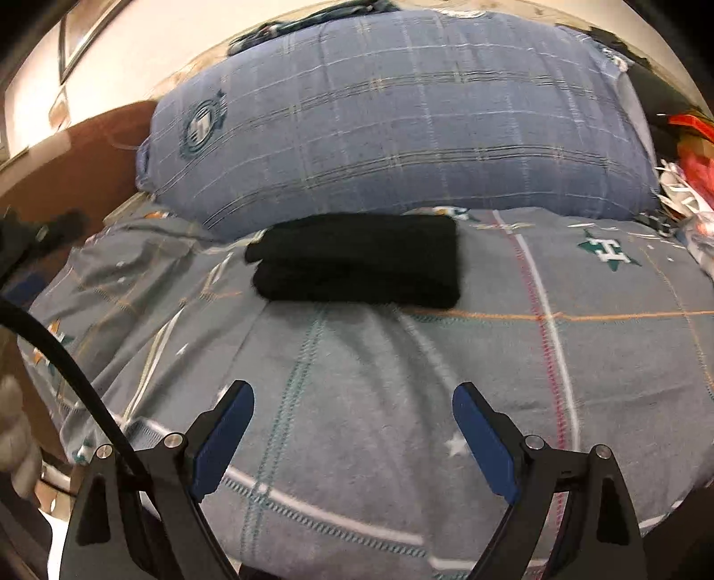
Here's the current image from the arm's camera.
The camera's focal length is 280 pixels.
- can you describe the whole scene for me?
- a bed is covered in a grey sheet with stripes, stitch-like lines and stars, and a blue plaid pillow sits across the back. a folded black cloth lies in front of the pillow, and two dark gripper fingers with blue pads reach in from the bottom. there are some red and white items off to the right and framed things on the wall at the upper left.
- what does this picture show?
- a folded black cloth lying on a bed with a grey patterned sheet and a big blue plaid pillow, seen from above a gripper's two fingers.
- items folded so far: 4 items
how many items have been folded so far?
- 4 items
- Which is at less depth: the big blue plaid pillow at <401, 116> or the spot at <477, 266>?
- the spot at <477, 266>
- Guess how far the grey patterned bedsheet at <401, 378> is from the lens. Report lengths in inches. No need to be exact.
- 8 inches
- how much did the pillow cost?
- can't tell from a photo
